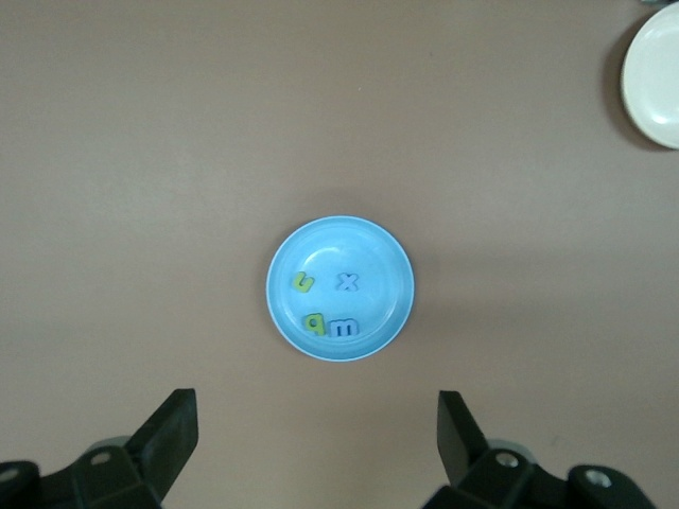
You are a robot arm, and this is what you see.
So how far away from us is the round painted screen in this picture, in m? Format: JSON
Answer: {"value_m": null}
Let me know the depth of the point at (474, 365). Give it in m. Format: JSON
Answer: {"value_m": 0.609}
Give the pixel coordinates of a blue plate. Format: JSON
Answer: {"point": [373, 250]}
